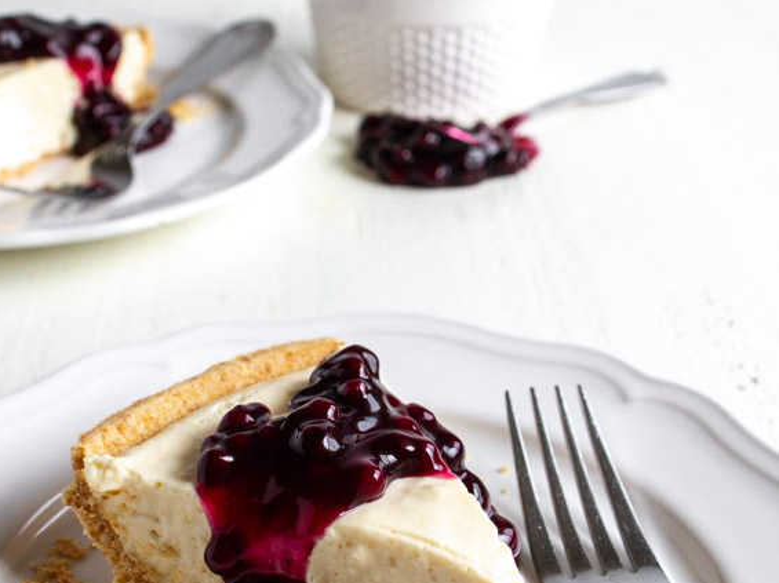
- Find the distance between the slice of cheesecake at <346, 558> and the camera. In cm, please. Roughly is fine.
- 46 centimeters
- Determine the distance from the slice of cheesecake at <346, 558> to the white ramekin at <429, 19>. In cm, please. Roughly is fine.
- 29 centimeters
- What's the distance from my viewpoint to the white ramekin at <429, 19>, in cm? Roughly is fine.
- 71 centimeters
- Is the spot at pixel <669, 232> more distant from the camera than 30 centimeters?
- yes
